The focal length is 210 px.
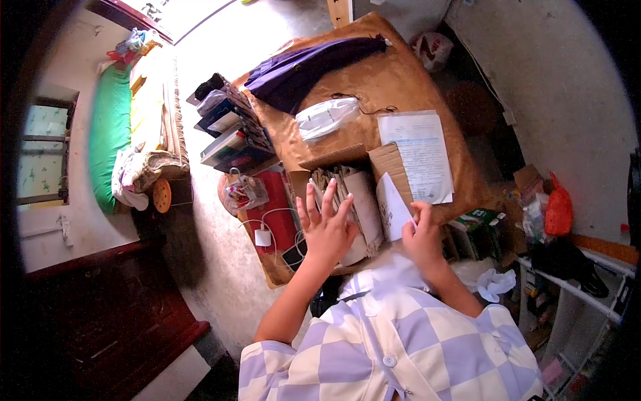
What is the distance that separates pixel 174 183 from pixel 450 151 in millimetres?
1973

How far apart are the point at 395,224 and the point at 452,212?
0.35 metres

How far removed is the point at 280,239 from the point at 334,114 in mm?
431

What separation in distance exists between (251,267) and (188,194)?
2.924ft

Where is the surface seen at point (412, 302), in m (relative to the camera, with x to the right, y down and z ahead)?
(0.107, 0.136, 0.234)

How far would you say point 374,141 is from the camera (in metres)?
0.62

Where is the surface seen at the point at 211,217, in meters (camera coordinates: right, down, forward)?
(-1.039, 0.152, 1.553)

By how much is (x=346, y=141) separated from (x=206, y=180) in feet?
4.72

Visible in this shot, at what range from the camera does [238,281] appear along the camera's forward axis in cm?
159.1

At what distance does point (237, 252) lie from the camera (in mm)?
1558

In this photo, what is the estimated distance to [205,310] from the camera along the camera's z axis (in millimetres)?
1701

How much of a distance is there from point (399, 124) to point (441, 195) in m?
0.27

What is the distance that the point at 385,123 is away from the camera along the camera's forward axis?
613mm

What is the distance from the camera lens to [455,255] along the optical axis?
1.09m

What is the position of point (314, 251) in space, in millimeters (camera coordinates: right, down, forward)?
(-30, 91, 356)

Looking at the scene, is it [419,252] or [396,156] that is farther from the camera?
[396,156]

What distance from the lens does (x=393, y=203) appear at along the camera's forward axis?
1.271 ft

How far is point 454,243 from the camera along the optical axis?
3.572 feet

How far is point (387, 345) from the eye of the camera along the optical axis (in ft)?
0.59
